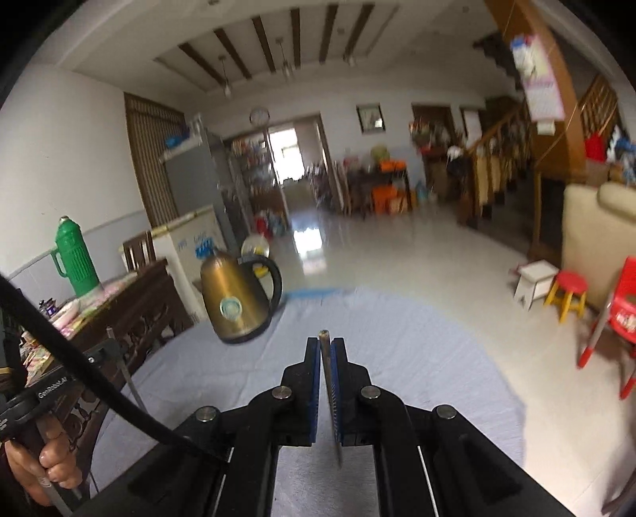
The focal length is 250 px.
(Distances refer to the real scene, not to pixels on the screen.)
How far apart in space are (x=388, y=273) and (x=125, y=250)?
207.9cm

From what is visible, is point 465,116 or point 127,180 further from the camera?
point 465,116

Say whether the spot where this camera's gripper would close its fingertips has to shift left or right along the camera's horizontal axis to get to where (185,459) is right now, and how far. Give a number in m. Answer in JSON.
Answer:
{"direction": "left", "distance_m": 0.040}

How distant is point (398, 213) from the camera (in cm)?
385.6

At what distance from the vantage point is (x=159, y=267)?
801 millimetres

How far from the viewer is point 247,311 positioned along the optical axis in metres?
0.557

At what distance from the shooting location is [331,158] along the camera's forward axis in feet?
13.622

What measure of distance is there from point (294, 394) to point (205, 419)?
0.033m

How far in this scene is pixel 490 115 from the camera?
3.466 meters

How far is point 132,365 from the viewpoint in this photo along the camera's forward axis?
0.545 m

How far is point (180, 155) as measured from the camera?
7.564 ft

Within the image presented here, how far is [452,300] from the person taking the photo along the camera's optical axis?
152.1 cm

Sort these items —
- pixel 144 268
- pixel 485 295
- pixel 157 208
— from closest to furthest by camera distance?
pixel 144 268
pixel 485 295
pixel 157 208

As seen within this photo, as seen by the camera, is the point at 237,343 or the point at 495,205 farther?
the point at 495,205

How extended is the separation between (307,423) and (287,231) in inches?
168.78

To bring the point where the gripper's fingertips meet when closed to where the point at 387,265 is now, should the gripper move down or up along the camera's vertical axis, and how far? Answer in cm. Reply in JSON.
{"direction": "up", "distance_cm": 17.3}

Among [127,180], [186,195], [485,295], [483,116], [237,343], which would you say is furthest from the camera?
[483,116]

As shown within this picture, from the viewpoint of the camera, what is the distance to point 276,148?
13.867 ft

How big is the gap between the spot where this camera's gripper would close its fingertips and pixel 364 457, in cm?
26.1

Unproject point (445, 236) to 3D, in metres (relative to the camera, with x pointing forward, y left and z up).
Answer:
(2.580, -1.439, 0.517)

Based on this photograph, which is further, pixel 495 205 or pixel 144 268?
pixel 495 205

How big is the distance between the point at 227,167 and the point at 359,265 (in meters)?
2.347

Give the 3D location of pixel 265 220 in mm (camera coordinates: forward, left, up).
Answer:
(4172, 1008, 1049)

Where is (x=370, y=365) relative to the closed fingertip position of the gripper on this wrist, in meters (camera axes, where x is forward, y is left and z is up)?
(0.304, -0.090, -0.124)

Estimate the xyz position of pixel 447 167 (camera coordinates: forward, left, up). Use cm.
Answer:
(242.3, -149.7, 135.0)

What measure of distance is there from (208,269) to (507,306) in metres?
1.680

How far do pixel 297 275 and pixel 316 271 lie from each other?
19.9cm
